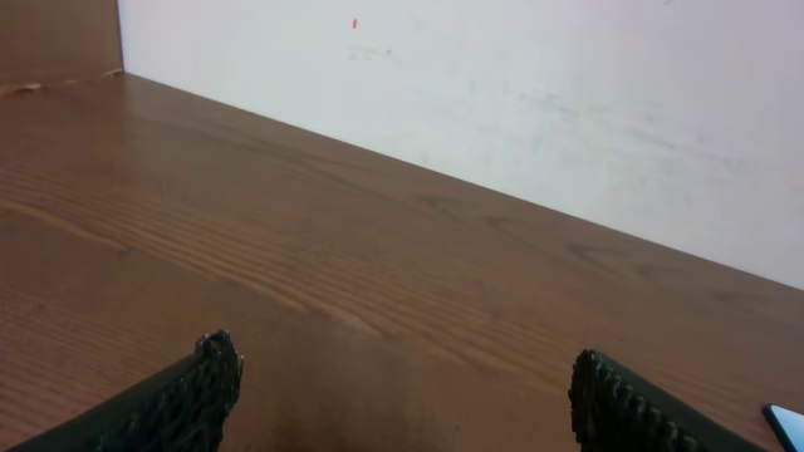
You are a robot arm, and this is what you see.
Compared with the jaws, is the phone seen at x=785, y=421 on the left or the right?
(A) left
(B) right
B
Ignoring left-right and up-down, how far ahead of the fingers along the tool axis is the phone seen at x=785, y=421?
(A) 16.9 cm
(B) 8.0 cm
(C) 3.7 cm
A
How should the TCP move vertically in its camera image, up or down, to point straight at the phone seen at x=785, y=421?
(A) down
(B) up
A
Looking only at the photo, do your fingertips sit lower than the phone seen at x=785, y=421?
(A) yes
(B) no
B
